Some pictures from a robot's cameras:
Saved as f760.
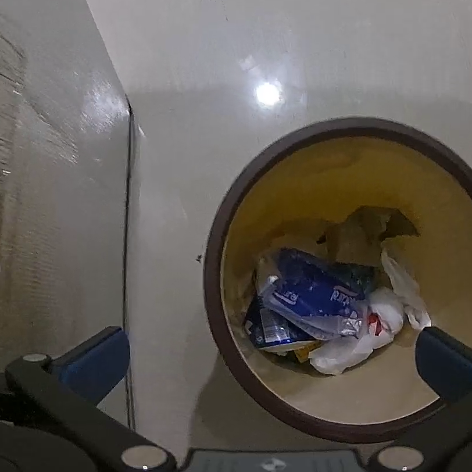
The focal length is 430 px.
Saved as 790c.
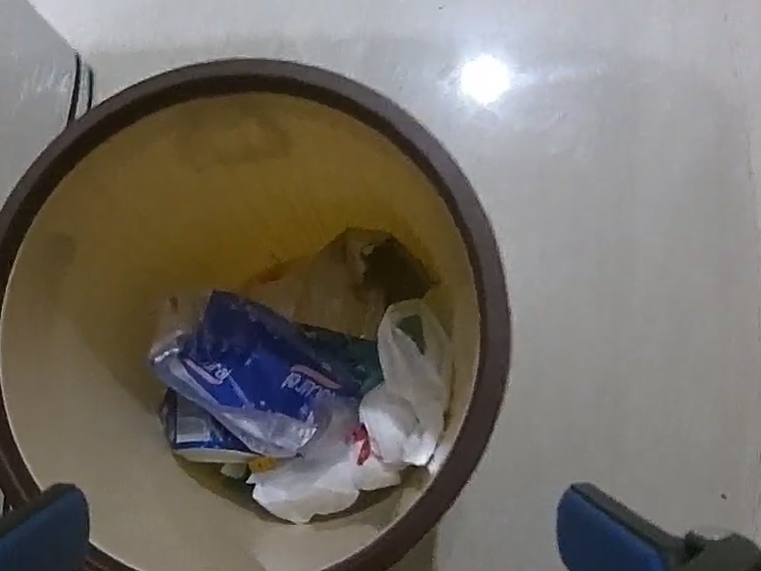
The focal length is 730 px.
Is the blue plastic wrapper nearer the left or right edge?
left

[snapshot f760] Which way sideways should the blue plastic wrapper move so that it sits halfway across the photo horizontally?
left

